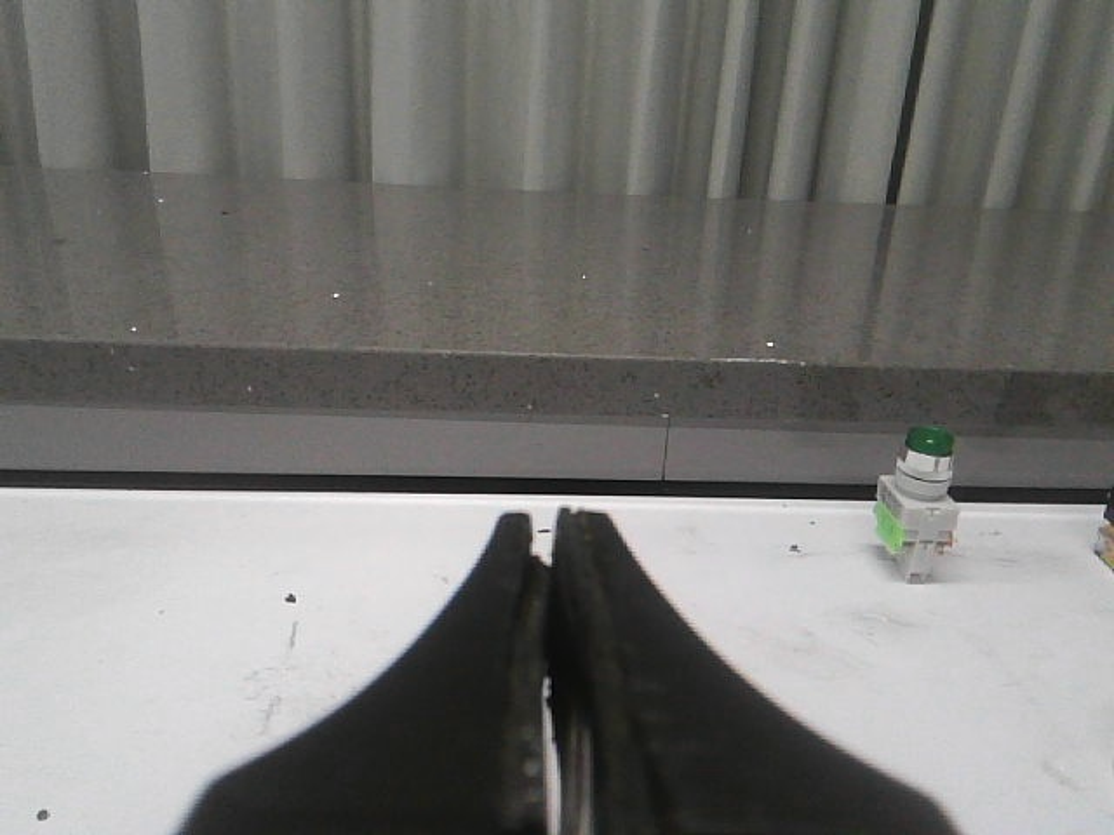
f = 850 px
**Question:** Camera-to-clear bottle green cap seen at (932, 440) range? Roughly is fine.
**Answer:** 18 inches

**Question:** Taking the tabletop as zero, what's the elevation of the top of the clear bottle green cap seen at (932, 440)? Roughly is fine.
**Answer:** 3 inches

